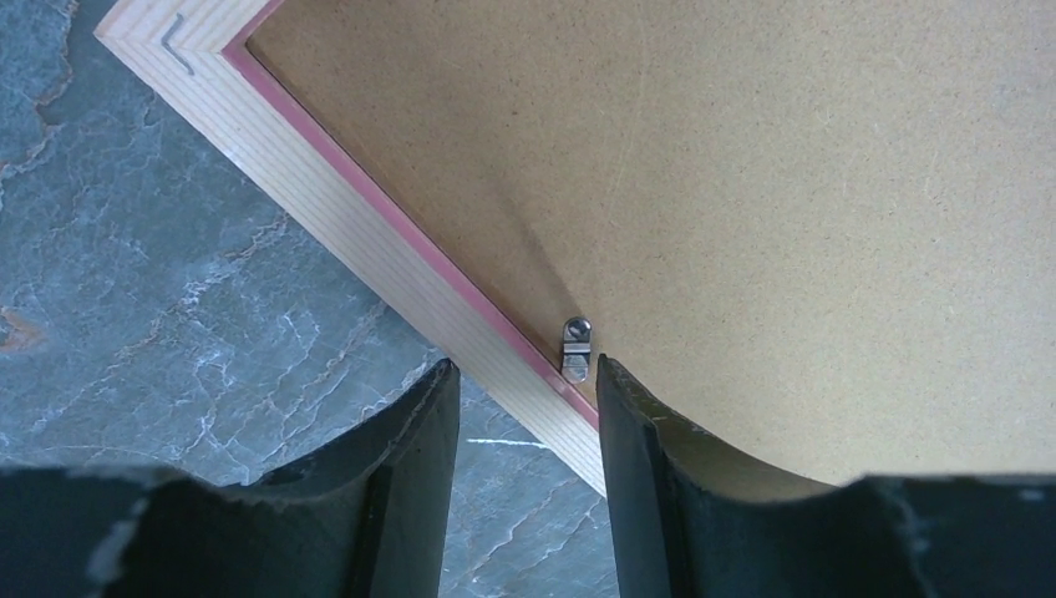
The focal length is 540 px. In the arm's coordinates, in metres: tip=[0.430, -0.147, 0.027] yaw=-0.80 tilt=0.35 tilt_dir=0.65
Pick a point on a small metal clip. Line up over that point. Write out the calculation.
Small metal clip: pixel (577, 327)
Going straight down, the gripper lands at: (529, 363)
Gap right in the image ≈ 0.013 m
Gap up in the image ≈ 0.009 m
Image right, in the arm's axes = (cos(yaw), sin(yaw)) = (cos(-0.80), sin(-0.80)) = (0.697, -0.717)
Image up, in the arm's axes = (-sin(yaw), cos(yaw)) = (0.717, 0.697)
Move = gap right × image right + gap up × image up = 0.013 × (0.697, -0.717) + 0.009 × (0.717, 0.697) = (0.016, -0.003) m
New position = tip + move = (0.430, -0.147) + (0.016, -0.003) = (0.446, -0.150) m
Distance to move = √(0.016² + (-0.003)²) = 0.016 m
Lined up before the move (within 0.02 m)? 0.016 < 0.02, so yes
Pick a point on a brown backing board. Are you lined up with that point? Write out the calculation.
Brown backing board: pixel (739, 177)
Going straight down, the gripper lands at: (529, 363)
Gap right in the image ≈ 0.050 m
Gap up in the image ≈ 0.052 m
Image right, in the arm's axes = (cos(yaw), sin(yaw)) = (cos(-0.80), sin(-0.80)) = (0.697, -0.717)
Image up, in the arm's axes = (-sin(yaw), cos(yaw)) = (0.717, 0.697)
Move = gap right × image right + gap up × image up = 0.050 × (0.697, -0.717) + 0.052 × (0.717, 0.697) = (0.072, 0.000) m
New position = tip + move = (0.430, -0.147) + (0.072, 0.000) = (0.502, -0.147) m
Distance to move = √(0.072² + 0.000²) = 0.072 m
Lined up (within 0.02 m)? 0.072 ≥ 0.02, so no
